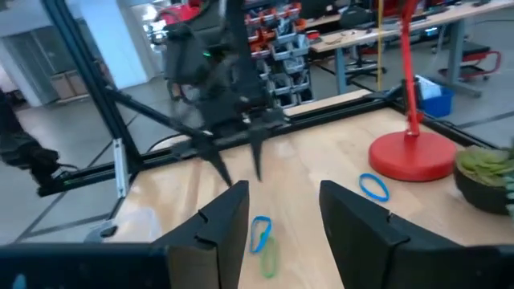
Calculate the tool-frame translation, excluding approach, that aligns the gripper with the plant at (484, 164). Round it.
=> right by 29cm, then down by 9cm
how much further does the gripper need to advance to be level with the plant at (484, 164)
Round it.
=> 21cm
